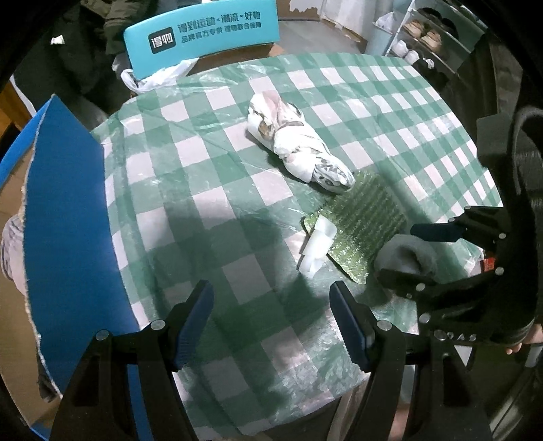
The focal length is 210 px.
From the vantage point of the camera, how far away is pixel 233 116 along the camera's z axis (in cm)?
21.5

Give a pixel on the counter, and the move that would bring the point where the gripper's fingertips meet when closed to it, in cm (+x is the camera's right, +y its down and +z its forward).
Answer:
(210, 190), offset (-5.5, -7.1, 5.7)

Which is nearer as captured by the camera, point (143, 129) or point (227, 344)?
point (227, 344)

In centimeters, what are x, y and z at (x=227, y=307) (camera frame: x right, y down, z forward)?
(-3.5, 6.4, 15.7)

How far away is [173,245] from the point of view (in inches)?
6.40

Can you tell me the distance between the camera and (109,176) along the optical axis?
0.575 feet

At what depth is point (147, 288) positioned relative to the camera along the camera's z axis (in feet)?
0.487

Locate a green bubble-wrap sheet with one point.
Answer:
[367, 224]

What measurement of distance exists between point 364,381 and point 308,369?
60 millimetres

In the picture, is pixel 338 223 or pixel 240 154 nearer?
pixel 338 223

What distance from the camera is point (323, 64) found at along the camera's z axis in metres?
0.247

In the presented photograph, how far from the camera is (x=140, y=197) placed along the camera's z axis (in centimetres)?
16.6

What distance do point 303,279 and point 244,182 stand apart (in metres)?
0.106

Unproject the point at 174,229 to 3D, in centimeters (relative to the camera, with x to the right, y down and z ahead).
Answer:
(-8.3, 0.1, 16.7)

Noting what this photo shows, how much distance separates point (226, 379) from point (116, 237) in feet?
0.536

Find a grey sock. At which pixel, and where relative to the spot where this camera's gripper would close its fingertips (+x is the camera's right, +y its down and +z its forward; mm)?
[406,254], offset (114, -13, 17)

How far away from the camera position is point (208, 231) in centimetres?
17.5

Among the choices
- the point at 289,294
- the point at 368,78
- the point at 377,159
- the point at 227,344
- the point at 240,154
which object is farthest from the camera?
the point at 368,78

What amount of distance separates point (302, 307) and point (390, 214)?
13.1cm

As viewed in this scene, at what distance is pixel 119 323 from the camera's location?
0.119 meters
